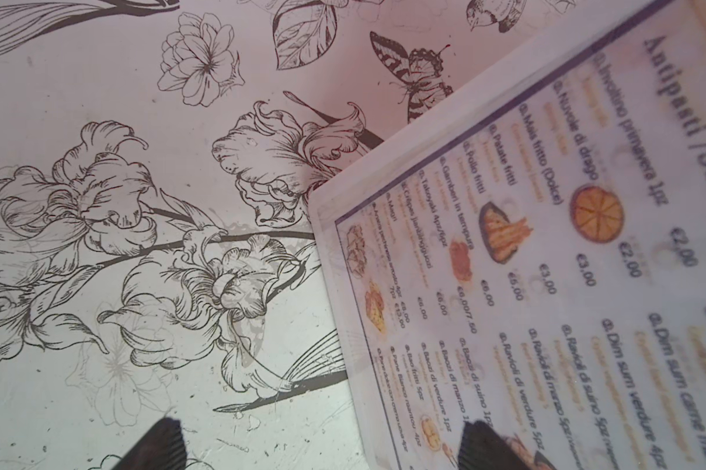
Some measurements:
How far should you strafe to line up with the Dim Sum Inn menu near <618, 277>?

From here, 8.6 centimeters right.

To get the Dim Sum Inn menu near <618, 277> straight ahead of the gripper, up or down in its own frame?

In the gripper's frame, pointing straight at the Dim Sum Inn menu near <618, 277> requires the gripper to move up.

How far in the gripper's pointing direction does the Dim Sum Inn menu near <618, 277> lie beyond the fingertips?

The Dim Sum Inn menu near <618, 277> is 3.3 centimeters ahead.

